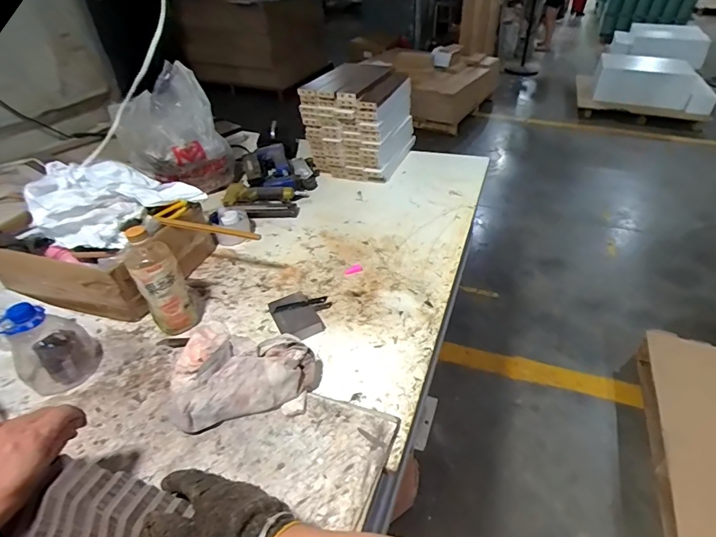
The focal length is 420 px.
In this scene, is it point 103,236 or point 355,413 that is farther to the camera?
point 103,236

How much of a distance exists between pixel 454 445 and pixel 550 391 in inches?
19.68

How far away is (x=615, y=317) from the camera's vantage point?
189.3 centimetres

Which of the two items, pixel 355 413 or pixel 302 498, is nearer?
pixel 302 498

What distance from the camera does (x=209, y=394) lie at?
63.0 centimetres

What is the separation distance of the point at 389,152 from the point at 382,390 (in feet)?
2.636

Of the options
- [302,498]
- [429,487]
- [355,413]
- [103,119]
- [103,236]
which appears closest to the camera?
[302,498]

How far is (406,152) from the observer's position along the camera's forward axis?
1.405 meters

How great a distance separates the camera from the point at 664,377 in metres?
1.577

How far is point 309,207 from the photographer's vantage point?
1.200 m

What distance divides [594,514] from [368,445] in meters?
1.153

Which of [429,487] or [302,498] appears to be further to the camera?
[429,487]

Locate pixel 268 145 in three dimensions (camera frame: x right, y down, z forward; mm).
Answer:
(-292, -414, 1442)

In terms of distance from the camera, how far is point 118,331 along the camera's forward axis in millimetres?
843

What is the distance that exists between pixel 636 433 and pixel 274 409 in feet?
4.987

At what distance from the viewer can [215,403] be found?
24.53 inches

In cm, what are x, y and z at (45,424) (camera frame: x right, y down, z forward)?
(-32.3, 16.3, 47.2)

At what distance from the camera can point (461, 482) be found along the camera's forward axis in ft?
4.728

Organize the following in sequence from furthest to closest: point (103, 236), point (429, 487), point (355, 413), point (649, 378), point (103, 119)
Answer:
point (103, 119)
point (649, 378)
point (429, 487)
point (103, 236)
point (355, 413)

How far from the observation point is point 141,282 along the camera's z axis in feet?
2.484

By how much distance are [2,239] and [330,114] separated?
2.595 ft

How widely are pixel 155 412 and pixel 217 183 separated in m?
0.812

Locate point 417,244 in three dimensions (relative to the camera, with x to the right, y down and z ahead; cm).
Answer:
(14.7, -5.9, 98.5)
